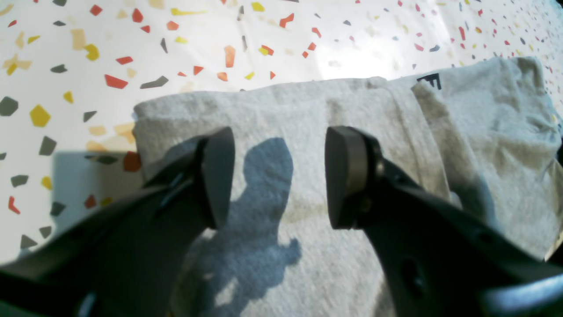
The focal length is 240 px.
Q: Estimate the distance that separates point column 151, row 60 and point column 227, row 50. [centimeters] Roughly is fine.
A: Somewhere around 6 cm.
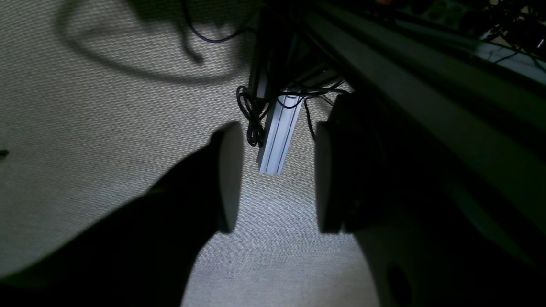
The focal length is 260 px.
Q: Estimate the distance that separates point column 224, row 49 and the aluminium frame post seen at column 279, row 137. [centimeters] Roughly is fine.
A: Somewhere around 21 cm.
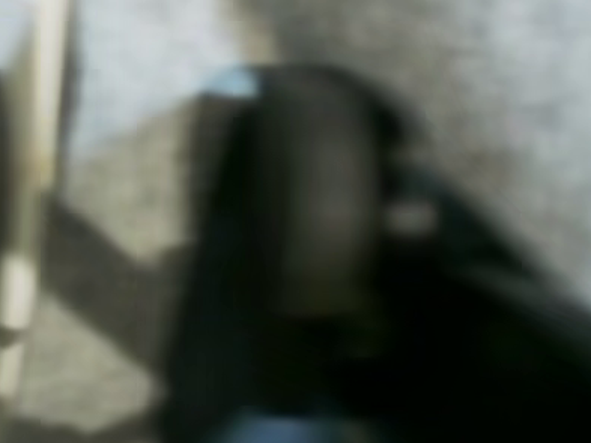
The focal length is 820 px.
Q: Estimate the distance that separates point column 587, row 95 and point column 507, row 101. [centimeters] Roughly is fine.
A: Somewhere around 1 cm.
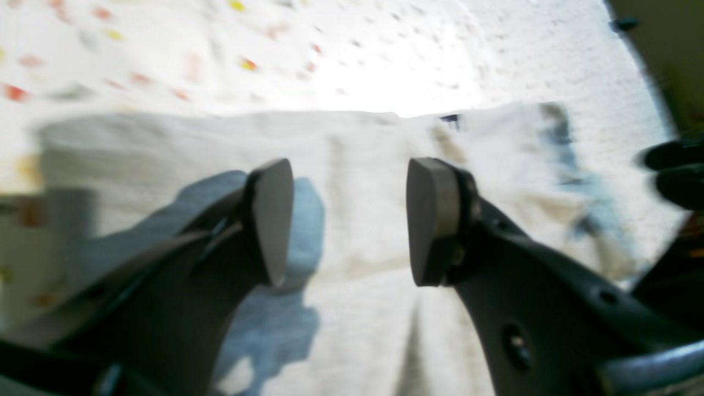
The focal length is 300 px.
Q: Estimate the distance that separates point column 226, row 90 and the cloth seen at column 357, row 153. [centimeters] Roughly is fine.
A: Somewhere around 9 cm.
